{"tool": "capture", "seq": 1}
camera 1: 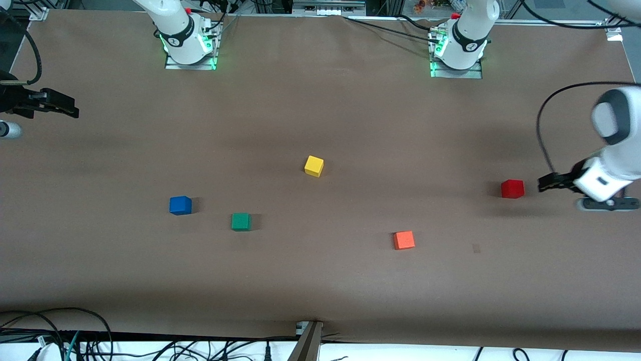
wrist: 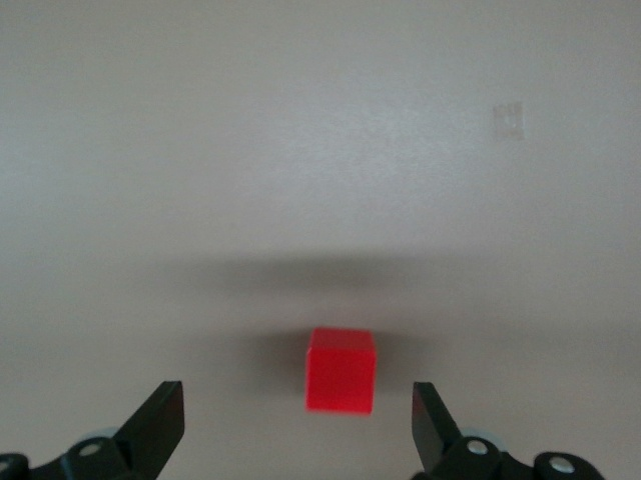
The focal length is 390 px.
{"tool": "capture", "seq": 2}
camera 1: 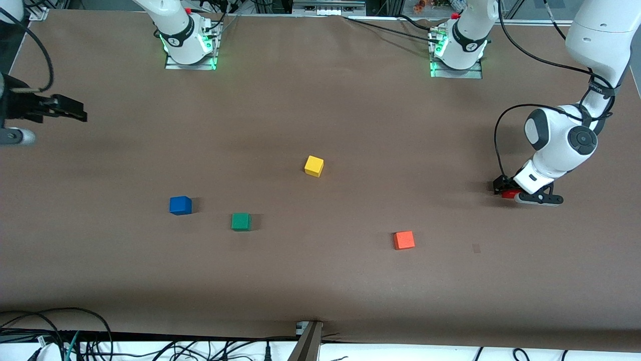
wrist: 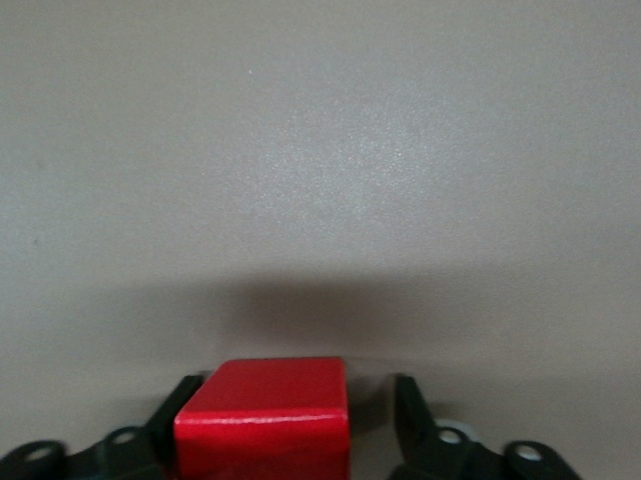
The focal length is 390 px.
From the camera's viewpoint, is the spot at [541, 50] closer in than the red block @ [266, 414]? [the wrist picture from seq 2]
no

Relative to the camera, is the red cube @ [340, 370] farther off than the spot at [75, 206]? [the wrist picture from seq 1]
no

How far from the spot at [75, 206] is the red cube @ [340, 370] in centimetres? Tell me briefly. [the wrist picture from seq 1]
26.2 cm or so.

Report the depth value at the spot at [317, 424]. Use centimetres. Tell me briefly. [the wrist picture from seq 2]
Approximately 10.5 cm.

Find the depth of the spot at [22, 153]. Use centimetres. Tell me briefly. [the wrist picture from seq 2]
The camera is 15.4 cm from the spot at [22, 153].

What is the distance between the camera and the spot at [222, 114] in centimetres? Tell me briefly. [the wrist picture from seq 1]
The camera is 31.8 cm from the spot at [222, 114].

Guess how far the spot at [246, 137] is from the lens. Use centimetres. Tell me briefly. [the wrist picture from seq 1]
Roughly 31.9 cm from the viewpoint.

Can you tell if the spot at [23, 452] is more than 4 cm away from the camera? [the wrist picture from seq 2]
yes

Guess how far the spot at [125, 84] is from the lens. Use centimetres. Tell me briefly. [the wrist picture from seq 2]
Roughly 15.3 cm from the viewpoint.

